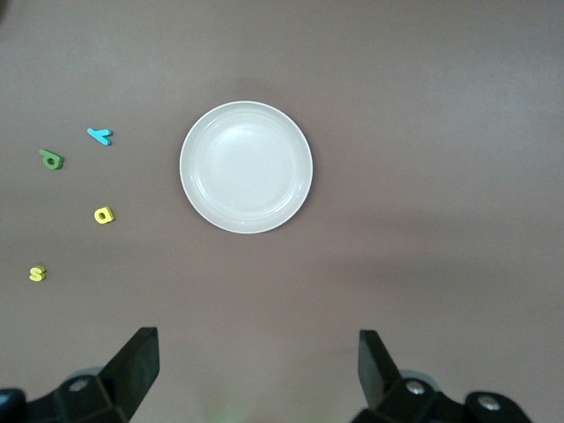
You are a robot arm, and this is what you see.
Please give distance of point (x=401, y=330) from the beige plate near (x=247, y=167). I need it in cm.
~38.4 centimeters
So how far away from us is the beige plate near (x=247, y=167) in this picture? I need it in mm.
~529 millimeters
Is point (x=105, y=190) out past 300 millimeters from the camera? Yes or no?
Yes
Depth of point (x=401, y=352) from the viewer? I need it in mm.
~598 millimeters
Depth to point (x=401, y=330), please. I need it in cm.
~59.0 centimeters
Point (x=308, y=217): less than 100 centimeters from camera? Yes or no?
Yes
